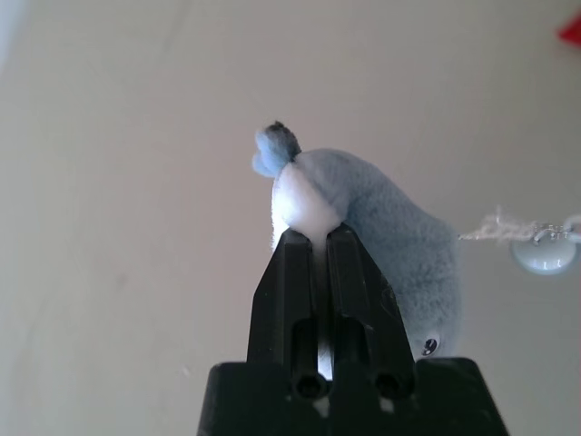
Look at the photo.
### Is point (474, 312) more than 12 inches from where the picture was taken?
no

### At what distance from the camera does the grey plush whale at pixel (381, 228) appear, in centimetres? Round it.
Somewhere near 13 centimetres.

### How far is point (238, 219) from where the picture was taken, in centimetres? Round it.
Around 28 centimetres.

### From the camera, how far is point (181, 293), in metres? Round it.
0.30 metres from the camera.

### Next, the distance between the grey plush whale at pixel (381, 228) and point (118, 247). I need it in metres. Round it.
Roughly 0.31 metres in a straight line.

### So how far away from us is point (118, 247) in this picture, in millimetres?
I'd say 357 millimetres.

